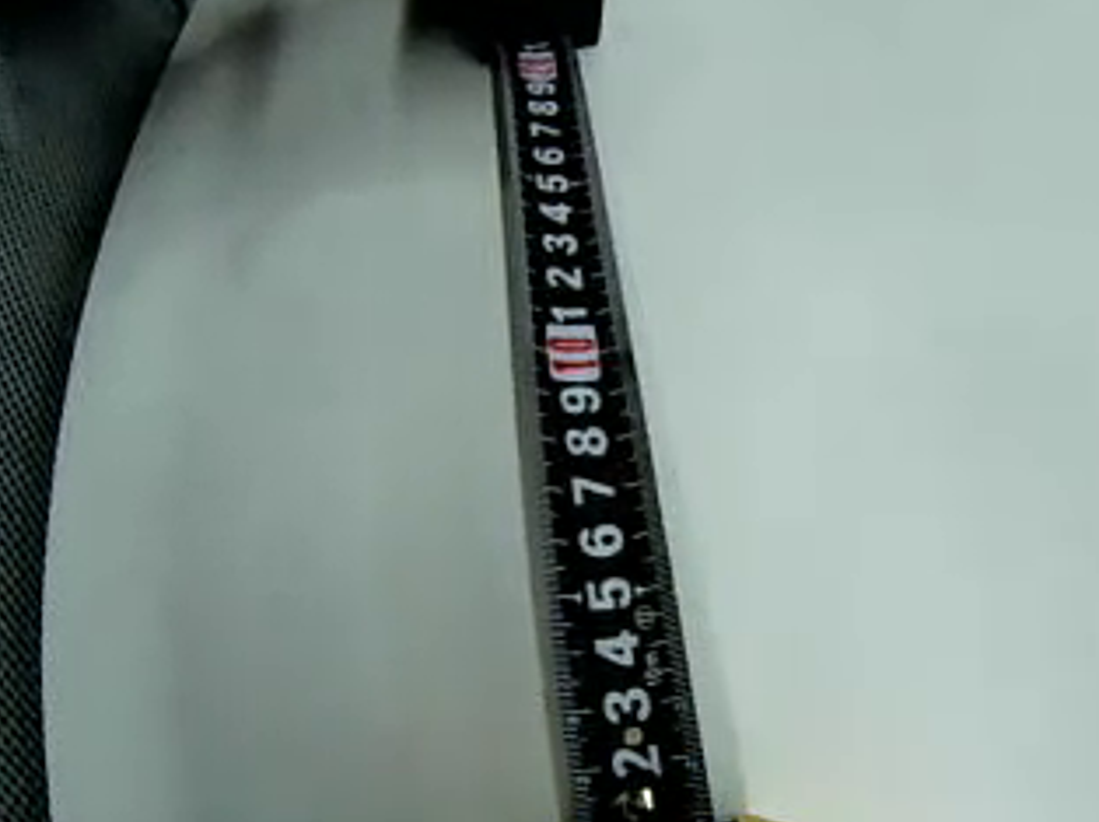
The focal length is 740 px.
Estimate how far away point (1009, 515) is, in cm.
13.9
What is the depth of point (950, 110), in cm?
17.5
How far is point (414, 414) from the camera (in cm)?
15.4
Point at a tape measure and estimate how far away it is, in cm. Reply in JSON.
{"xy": [614, 634], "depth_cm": 12.2}
